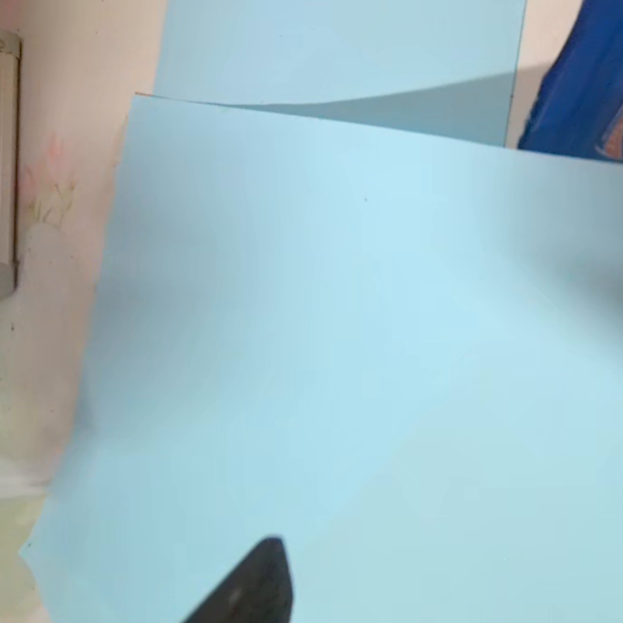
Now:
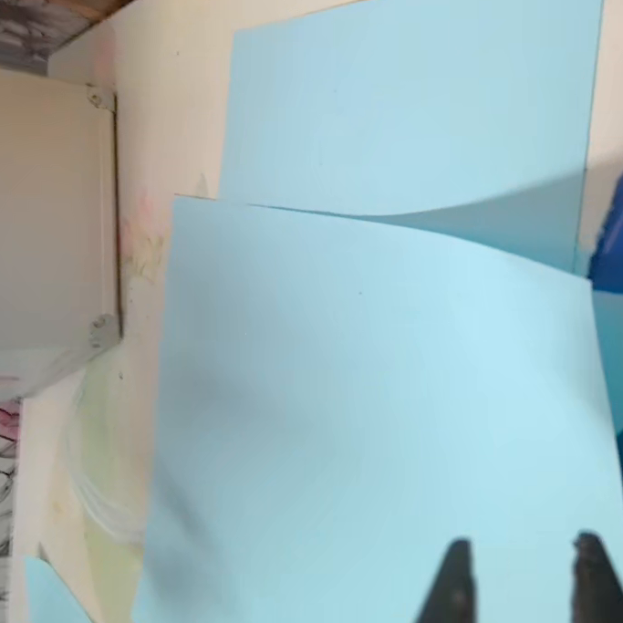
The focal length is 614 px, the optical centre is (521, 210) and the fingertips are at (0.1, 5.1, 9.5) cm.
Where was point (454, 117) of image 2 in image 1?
[400, 47]
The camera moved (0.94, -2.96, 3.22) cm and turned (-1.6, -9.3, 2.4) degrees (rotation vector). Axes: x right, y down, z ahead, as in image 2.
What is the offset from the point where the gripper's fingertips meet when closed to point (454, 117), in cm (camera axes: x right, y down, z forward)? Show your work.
Same point in image 1: (400, 47)
Lens distortion: small, but non-square pixels can throw off triangulation
Depth ~ 18.1 cm
Right of the camera = (x - centre x) * depth / focal length = (454 - 521) * 18.1 / 614 = -2.0 cm
Down from the camera = (y - centre y) * depth / focal length = (117 - 210) * 18.1 / 614 = -2.7 cm
From the fingertips = (right, down, depth) - fingertips = (-2.0, -2.7, 18.1) - (0.1, 5.1, 9.5) = (-2.1, -7.8, 8.6) cm
If I closed now, would that point be between the fingertips? no
